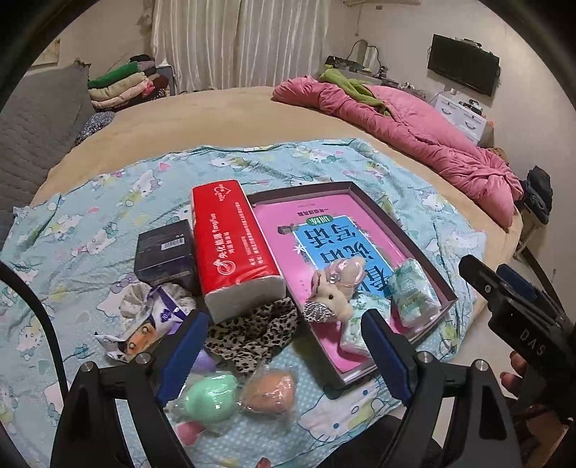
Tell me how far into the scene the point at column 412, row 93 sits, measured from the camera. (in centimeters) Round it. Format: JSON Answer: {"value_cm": 169}
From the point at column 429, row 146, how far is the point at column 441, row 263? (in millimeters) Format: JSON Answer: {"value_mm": 533}
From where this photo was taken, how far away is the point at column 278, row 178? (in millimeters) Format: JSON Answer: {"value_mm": 463}
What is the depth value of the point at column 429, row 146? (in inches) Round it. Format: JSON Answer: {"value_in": 24}
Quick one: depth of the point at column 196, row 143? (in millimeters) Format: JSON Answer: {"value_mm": 559}
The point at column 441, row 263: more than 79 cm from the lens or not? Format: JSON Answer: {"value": false}
